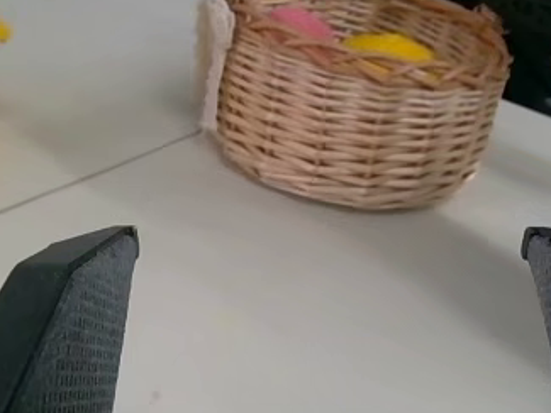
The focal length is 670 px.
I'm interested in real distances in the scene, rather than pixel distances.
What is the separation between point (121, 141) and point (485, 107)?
9.07 inches

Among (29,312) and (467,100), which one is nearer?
(29,312)

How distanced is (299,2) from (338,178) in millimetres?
171

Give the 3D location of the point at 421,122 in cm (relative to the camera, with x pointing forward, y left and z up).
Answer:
(37.8, -8.2, 4.7)

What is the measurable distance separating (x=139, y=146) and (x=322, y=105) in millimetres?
133

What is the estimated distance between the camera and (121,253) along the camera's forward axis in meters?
0.097

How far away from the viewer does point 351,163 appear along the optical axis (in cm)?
38.8

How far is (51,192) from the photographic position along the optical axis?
0.370 m

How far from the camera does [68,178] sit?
1.261 feet

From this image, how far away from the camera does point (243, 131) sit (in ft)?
1.338

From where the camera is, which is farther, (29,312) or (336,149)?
(336,149)

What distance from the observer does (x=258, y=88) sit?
15.27 inches

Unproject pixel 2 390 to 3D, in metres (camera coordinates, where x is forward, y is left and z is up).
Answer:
(0.061, 0.025, -0.017)

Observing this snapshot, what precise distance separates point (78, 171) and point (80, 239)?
31.5cm

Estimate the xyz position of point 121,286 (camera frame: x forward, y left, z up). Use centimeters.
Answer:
(9.6, 2.2, -1.2)

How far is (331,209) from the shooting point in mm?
412

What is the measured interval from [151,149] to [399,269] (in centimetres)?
17.8

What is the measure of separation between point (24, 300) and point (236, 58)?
13.20 inches

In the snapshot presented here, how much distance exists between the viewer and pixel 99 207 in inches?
14.31

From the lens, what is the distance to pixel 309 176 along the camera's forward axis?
39.5cm
